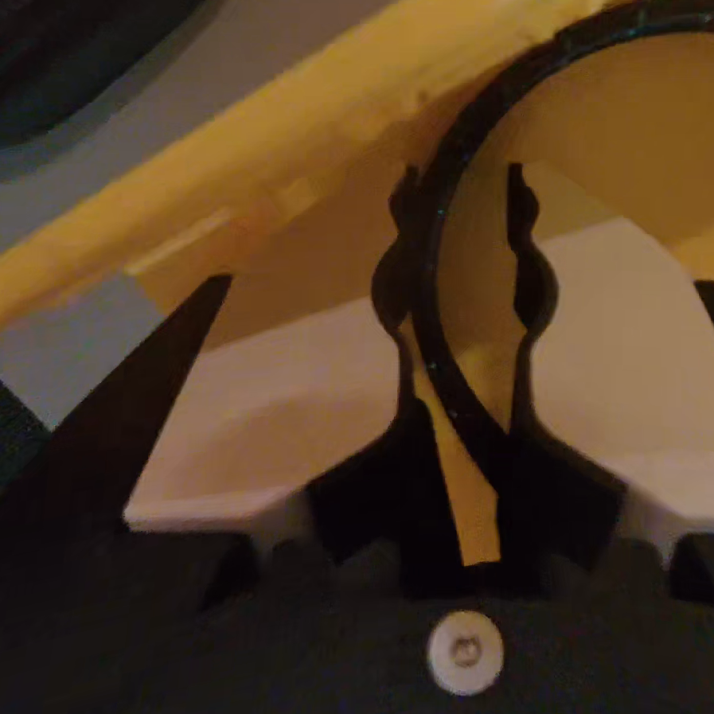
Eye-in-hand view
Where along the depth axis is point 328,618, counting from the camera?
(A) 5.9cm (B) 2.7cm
(A)
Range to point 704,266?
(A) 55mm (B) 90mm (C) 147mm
(C)
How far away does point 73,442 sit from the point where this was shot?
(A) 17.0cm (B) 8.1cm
(B)
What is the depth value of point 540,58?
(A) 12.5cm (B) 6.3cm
(A)
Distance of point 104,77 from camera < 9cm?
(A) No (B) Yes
(A)
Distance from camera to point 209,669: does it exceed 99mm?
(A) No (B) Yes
(A)
